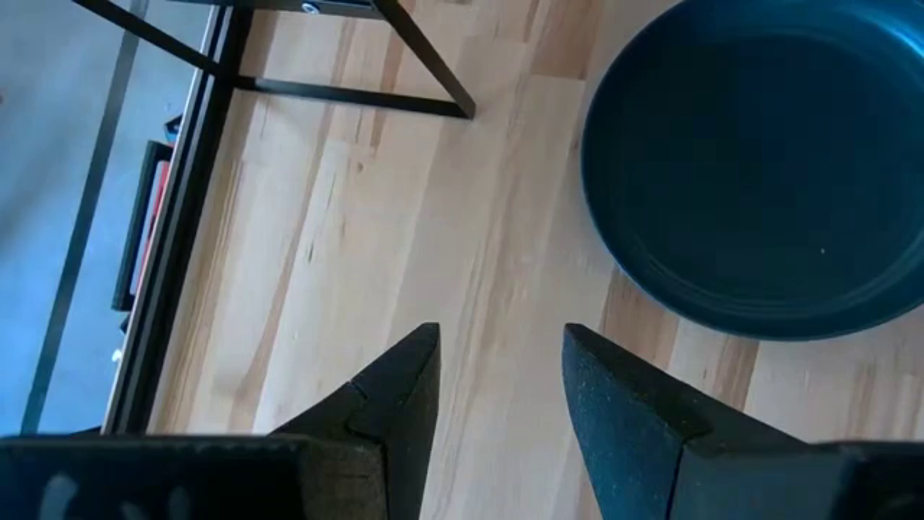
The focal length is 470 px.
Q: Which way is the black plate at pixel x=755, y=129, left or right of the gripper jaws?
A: right
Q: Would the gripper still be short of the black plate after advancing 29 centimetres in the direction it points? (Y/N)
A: N
